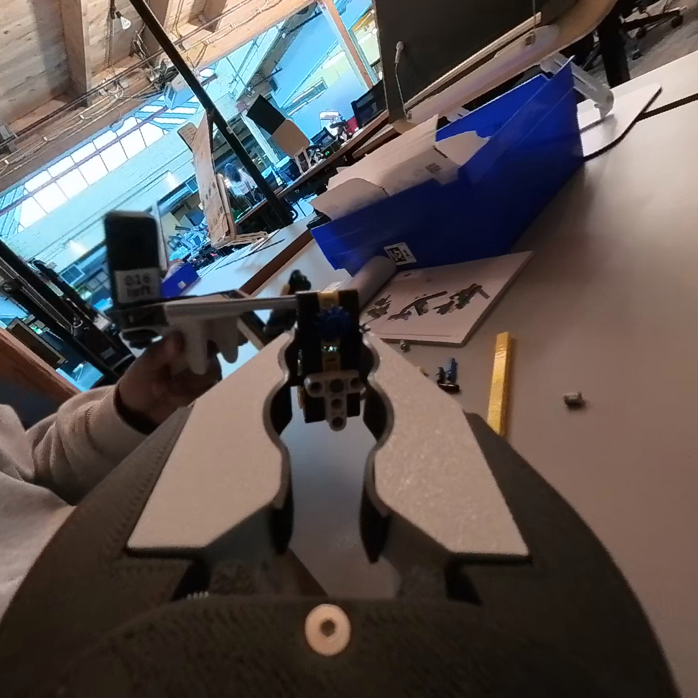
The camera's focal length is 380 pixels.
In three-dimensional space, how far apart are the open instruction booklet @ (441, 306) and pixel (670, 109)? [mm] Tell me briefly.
I get 334 mm.

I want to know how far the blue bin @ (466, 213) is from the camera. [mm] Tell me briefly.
Close to 380 mm.

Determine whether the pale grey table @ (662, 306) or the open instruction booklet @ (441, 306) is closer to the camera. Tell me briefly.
I'd say the pale grey table.

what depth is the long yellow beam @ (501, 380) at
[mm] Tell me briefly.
Roughly 255 mm.

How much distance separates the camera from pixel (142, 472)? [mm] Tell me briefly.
The depth is 73 mm.

